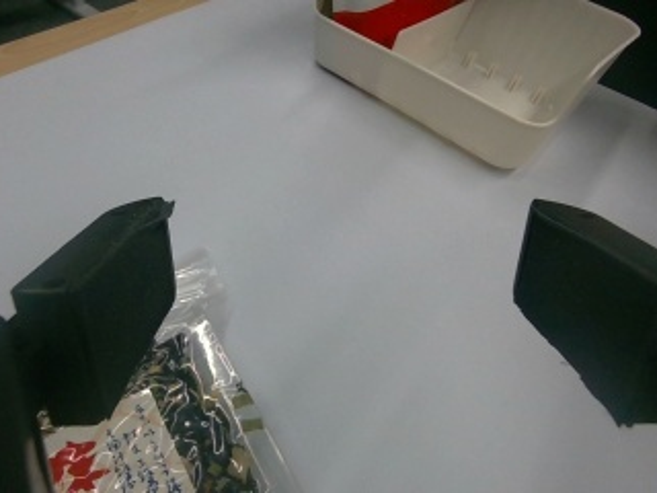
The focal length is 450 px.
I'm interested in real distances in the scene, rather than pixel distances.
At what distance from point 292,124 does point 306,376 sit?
21.0 centimetres

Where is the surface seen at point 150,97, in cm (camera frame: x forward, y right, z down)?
(35.1, -14.2, -11.9)

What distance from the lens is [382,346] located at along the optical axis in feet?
0.816

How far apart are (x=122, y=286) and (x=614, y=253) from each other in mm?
84

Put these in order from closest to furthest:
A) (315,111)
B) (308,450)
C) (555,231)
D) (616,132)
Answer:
(555,231) → (308,450) → (315,111) → (616,132)

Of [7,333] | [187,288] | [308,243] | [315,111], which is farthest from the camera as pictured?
[315,111]

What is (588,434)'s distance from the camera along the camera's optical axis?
0.237m

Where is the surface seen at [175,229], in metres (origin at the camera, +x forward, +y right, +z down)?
(0.275, -0.095, -0.011)

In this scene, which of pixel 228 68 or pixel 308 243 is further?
pixel 228 68

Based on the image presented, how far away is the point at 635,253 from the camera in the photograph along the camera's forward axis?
76 mm

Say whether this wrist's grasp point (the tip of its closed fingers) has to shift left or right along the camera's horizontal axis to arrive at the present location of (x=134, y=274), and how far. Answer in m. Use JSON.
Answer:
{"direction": "left", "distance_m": 0.037}

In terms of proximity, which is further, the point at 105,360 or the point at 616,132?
the point at 616,132

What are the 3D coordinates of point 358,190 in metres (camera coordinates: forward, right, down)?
(0.323, 0.021, -0.041)

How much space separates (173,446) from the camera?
188 millimetres

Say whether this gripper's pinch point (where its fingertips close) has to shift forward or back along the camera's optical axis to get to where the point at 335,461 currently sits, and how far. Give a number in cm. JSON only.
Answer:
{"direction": "forward", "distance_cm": 10.0}

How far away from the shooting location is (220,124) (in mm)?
344

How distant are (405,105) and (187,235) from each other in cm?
21.1

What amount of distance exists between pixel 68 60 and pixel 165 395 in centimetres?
31.0

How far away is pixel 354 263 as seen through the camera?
28.1 cm

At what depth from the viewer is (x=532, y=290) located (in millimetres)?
94

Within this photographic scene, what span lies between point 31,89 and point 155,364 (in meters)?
0.260

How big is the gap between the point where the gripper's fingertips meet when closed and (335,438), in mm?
144

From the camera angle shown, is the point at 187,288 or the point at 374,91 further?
the point at 374,91

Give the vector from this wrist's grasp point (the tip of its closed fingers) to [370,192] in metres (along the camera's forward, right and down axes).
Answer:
(0.216, 0.028, -0.035)

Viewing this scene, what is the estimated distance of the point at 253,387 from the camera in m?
0.223

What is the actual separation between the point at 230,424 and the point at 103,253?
0.494 feet

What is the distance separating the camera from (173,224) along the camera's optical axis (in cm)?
27.7
